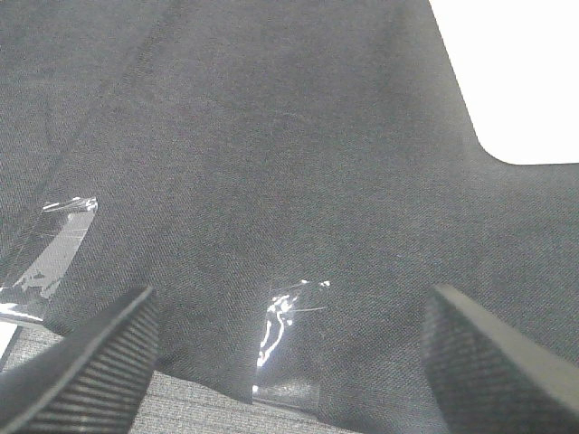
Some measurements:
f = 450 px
Prompt: Can you tell if pixel (x=495, y=128) is more than 99 cm away from the camera? Write 1 for yes and 0 for no.
Response: 0

Prompt: What is the distance between the camera and pixel (x=93, y=235) in centimetres?
Response: 37.4 cm

Prompt: How far is pixel (x=93, y=235) located from pixel (x=302, y=264) in centimetres?
Response: 17.3 cm

Prompt: I want to know how far pixel (x=302, y=264) is from the camera. I need it in centimetres.
Response: 35.7 cm

Prompt: distance from camera to pixel (x=9, y=276) in centimetres?
Response: 35.6 cm

Prompt: Tell me how far into the scene pixel (x=323, y=268) sits, measured from the camera. I need it in centimetres.
Response: 35.5 cm

Prompt: How far would I have to move to get from pixel (x=555, y=168) to pixel (x=323, y=268) in a straight line in centimetres?
Response: 22.6 cm

Prompt: How far does pixel (x=555, y=168) lie from the point of view of this shot in centimetres?
Response: 40.0 cm

